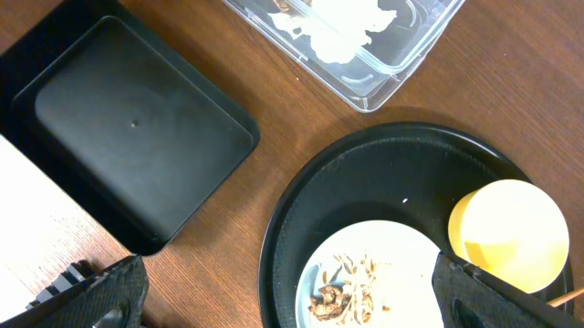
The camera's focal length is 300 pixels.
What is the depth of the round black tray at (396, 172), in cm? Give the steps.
Physical size ~ 31.1 cm
Opposite edges: (260, 261), (491, 148)
Size in pixels = sqrt((491 - 260)**2 + (261 - 148)**2) = 257 px
Distance from the camera = focal length * physical size / size in pixels = 300 * 31.1 / 257 = 36.3 cm
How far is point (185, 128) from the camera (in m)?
0.353
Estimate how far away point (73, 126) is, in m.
0.346
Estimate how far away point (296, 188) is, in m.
0.345
